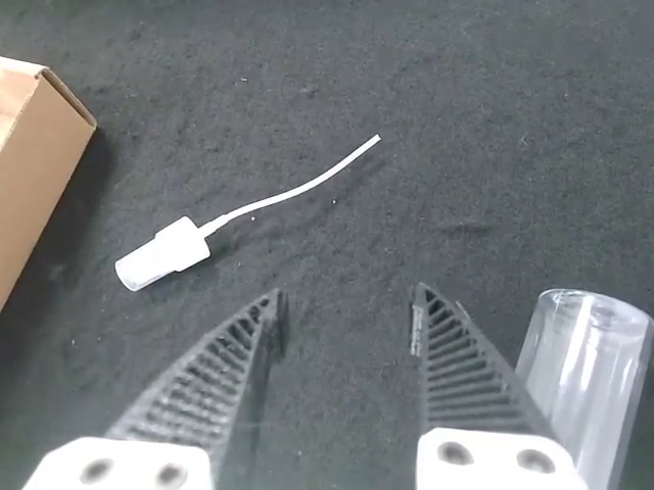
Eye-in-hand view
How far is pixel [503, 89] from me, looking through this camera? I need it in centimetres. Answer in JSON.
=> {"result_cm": 27.3}
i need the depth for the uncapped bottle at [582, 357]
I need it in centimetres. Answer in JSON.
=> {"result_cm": 19.5}
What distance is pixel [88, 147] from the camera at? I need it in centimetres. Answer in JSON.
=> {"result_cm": 29.3}
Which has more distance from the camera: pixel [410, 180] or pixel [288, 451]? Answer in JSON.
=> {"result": "pixel [410, 180]"}
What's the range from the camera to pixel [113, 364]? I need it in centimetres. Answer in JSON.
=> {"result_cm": 24.3}
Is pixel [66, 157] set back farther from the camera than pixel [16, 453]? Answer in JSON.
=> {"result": true}
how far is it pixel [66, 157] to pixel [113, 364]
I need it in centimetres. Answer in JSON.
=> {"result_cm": 12.7}
